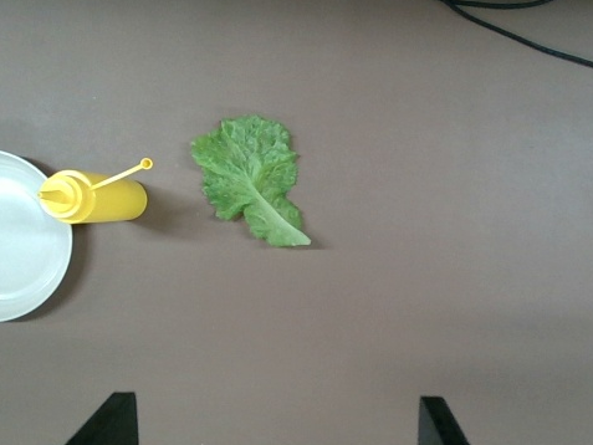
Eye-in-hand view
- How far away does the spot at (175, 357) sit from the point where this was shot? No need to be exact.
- 57 centimeters
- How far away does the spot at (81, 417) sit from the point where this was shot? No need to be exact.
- 58 centimeters
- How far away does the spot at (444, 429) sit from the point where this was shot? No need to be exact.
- 12 centimeters
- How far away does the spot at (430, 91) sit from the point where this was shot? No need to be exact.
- 55 centimeters
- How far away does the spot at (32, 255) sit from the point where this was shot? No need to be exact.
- 57 centimeters
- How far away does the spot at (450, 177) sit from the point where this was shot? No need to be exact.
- 55 centimeters
